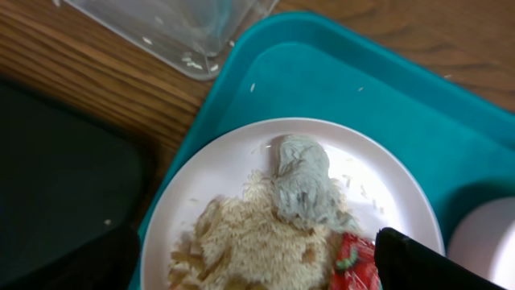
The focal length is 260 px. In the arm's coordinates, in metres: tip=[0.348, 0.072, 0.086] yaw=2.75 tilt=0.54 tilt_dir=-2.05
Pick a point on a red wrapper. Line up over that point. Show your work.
Red wrapper: pixel (356, 274)
Where the gripper would land: (250, 206)
Error right in the picture ≈ 0.060 m
Error up in the picture ≈ -0.035 m
Picture right, in the arm's axes = (cos(yaw), sin(yaw)) = (cos(2.75), sin(2.75)) = (-0.924, 0.382)
Picture up, in the arm's axes = (-sin(yaw), cos(yaw)) = (-0.382, -0.924)
Move = error right × picture right + error up × picture up = 0.060 × (-0.924, 0.382) + (-0.035) × (-0.382, -0.924) = (-0.042, 0.055) m
Goal = tip + move = (0.348, 0.072) + (-0.042, 0.055) = (0.306, 0.127) m
Distance to move = √((-0.042)² + 0.055²) = 0.069 m
Lined up to begin with (within 0.02 m)? 0.069 ≥ 0.02, so no
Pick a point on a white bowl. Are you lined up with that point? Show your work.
White bowl: pixel (481, 245)
Where the gripper would land: (250, 206)
Error right in the picture ≈ 0.134 m
Error up in the picture ≈ -0.019 m
Picture right, in the arm's axes = (cos(yaw), sin(yaw)) = (cos(2.75), sin(2.75)) = (-0.924, 0.382)
Picture up, in the arm's axes = (-sin(yaw), cos(yaw)) = (-0.382, -0.924)
Move = error right × picture right + error up × picture up = 0.134 × (-0.924, 0.382) + (-0.019) × (-0.382, -0.924) = (-0.117, 0.069) m
Goal = tip + move = (0.348, 0.072) + (-0.117, 0.069) = (0.231, 0.141) m
Distance to move = √((-0.117)² + 0.069²) = 0.136 m
Lined up (within 0.02 m)? 0.136 ≥ 0.02, so no
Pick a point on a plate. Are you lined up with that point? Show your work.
Plate: pixel (387, 200)
Where the gripper would land: (250, 206)
Error right in the picture ≈ 0.093 m
Error up in the picture ≈ 0.004 m
Picture right, in the arm's axes = (cos(yaw), sin(yaw)) = (cos(2.75), sin(2.75)) = (-0.924, 0.382)
Picture up, in the arm's axes = (-sin(yaw), cos(yaw)) = (-0.382, -0.924)
Move = error right × picture right + error up × picture up = 0.093 × (-0.924, 0.382) + 0.004 × (-0.382, -0.924) = (-0.087, 0.032) m
Goal = tip + move = (0.348, 0.072) + (-0.087, 0.032) = (0.261, 0.104) m
Distance to move = √((-0.087)² + 0.032²) = 0.093 m
Lined up (within 0.02 m)? 0.093 ≥ 0.02, so no
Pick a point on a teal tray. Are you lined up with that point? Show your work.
Teal tray: pixel (320, 75)
Where the gripper would land: (250, 206)
Error right in the picture ≈ 0.049 m
Error up in the picture ≈ 0.091 m
Picture right, in the arm's axes = (cos(yaw), sin(yaw)) = (cos(2.75), sin(2.75)) = (-0.924, 0.382)
Picture up, in the arm's axes = (-sin(yaw), cos(yaw)) = (-0.382, -0.924)
Move = error right × picture right + error up × picture up = 0.049 × (-0.924, 0.382) + 0.091 × (-0.382, -0.924) = (-0.080, -0.065) m
Goal = tip + move = (0.348, 0.072) + (-0.080, -0.065) = (0.268, 0.007) m
Distance to move = √((-0.080)² + (-0.065)²) = 0.103 m
Lined up (within 0.02 m)? 0.103 ≥ 0.02, so no
